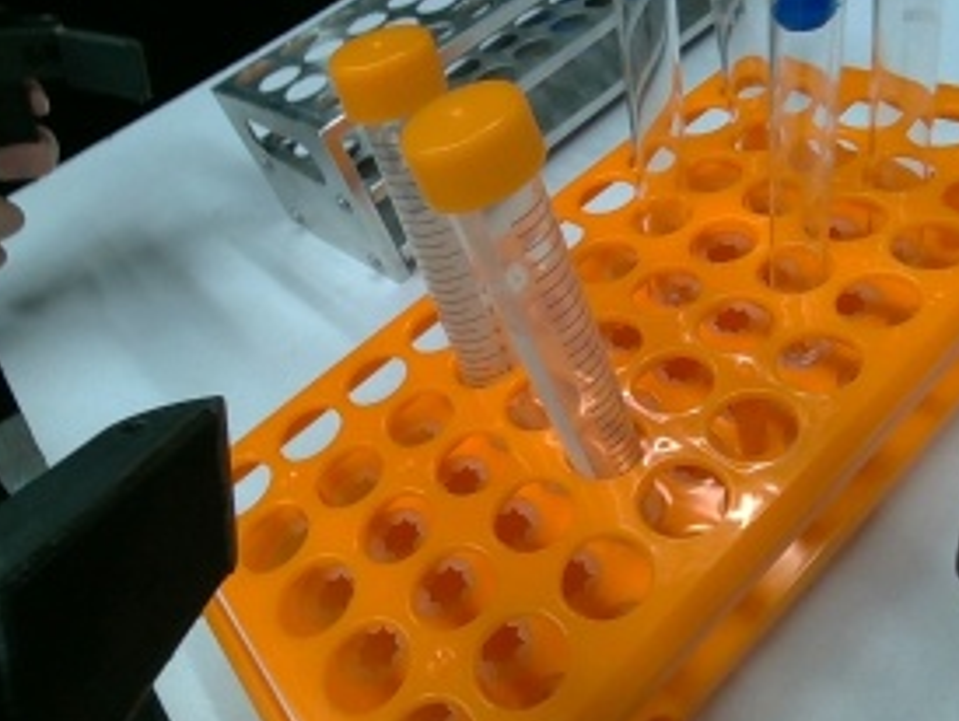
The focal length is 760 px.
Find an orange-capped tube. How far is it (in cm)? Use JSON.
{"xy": [474, 138], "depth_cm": 10.9}
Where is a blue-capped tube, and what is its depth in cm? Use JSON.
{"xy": [799, 236], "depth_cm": 18.0}
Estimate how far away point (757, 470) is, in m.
0.153
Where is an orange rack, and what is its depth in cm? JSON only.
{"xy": [488, 614], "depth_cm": 14.9}
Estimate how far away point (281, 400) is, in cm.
29.1
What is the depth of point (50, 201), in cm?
49.2
